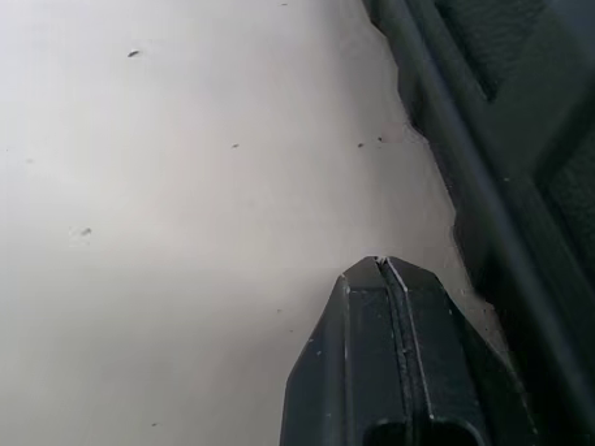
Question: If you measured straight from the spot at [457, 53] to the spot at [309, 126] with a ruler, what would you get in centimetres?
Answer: 4 centimetres

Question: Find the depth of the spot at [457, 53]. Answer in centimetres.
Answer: 9 centimetres

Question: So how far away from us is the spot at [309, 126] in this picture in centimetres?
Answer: 12 centimetres

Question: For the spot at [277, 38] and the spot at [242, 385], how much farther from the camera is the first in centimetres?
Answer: 5 centimetres

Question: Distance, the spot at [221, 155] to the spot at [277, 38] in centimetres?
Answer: 5 centimetres

